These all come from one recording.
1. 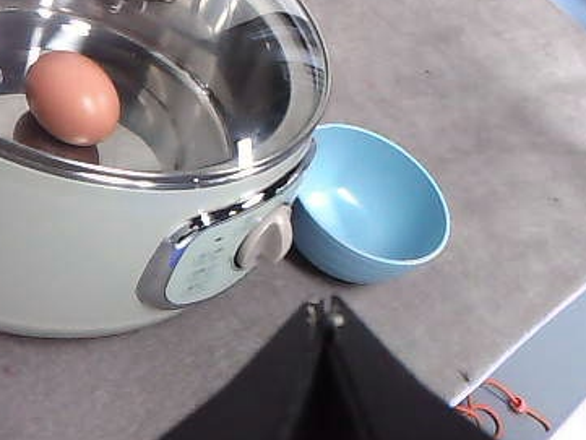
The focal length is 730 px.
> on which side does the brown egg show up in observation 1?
left
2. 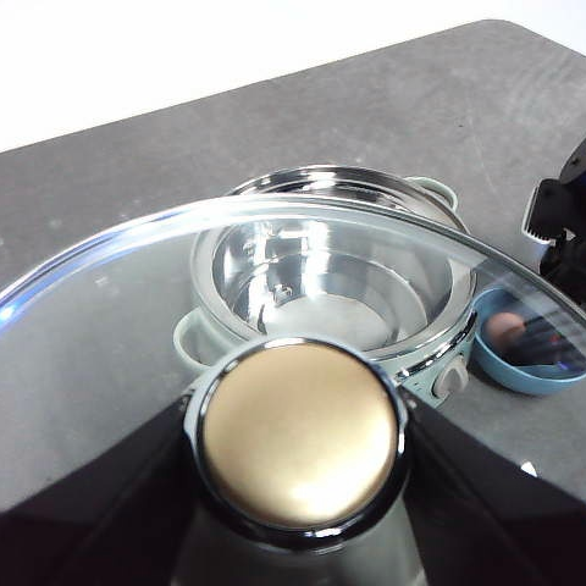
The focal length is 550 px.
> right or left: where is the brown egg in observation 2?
right
